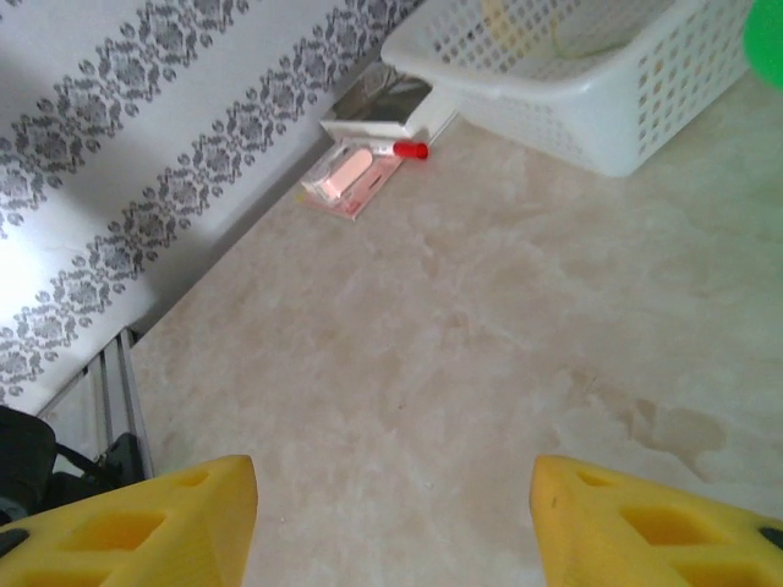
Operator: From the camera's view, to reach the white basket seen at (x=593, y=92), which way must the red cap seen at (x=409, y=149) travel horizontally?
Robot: right
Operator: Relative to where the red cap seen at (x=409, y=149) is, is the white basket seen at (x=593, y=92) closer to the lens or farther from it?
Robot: closer
